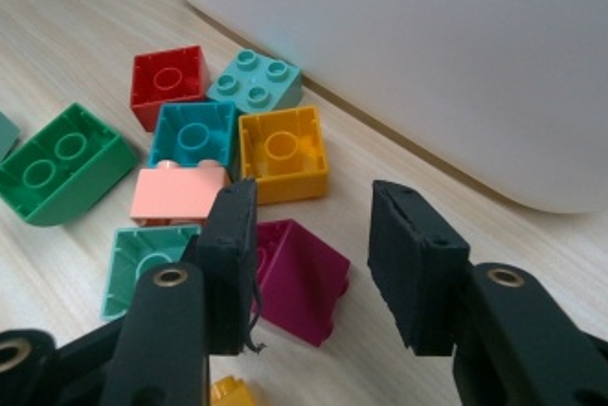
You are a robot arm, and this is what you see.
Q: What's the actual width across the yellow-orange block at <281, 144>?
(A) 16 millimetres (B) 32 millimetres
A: (B)
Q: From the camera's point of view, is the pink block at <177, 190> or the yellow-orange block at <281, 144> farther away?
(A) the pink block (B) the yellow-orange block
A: (B)
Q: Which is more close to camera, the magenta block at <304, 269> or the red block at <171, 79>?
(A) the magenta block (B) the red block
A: (A)
